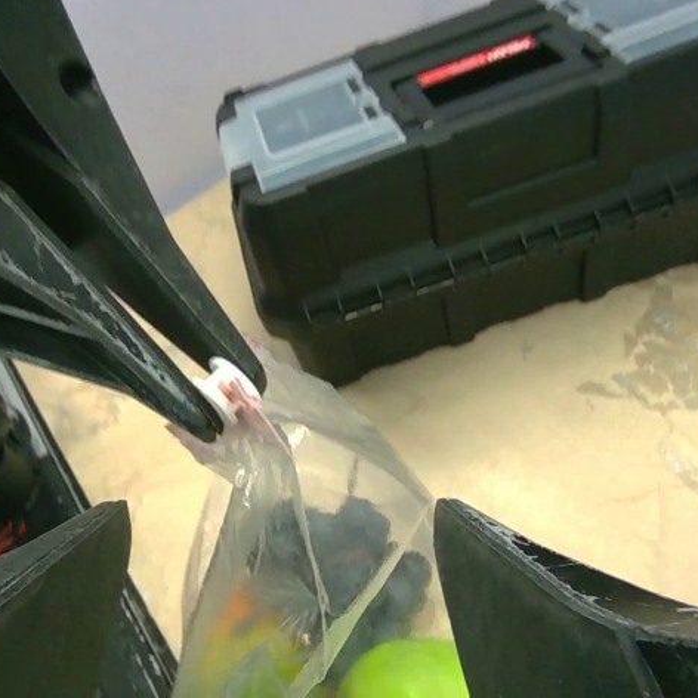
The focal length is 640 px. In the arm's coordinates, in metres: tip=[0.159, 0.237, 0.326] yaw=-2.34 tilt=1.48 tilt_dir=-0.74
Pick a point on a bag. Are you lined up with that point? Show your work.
Bag: pixel (315, 506)
Going straight down, the gripper lands at: (276, 509)
Error right in the image ≈ 0.009 m
Error up in the image ≈ -0.002 m
Image right, in the arm's axes = (cos(yaw), sin(yaw)) = (cos(-2.34), sin(-2.34)) = (-0.696, -0.718)
Image up, in the arm's axes = (-sin(yaw), cos(yaw)) = (0.718, -0.696)
Move = error right × image right + error up × image up = 0.009 × (-0.696, -0.718) + (-0.002) × (0.718, -0.696) = (-0.008, -0.005) m
New position = tip + move = (0.159, 0.237) + (-0.008, -0.005) = (0.151, 0.232) m
Distance to move = √((-0.008)² + (-0.005)²) = 0.009 m
Lined up (within 0.02 m)? 0.009 < 0.02, so yes
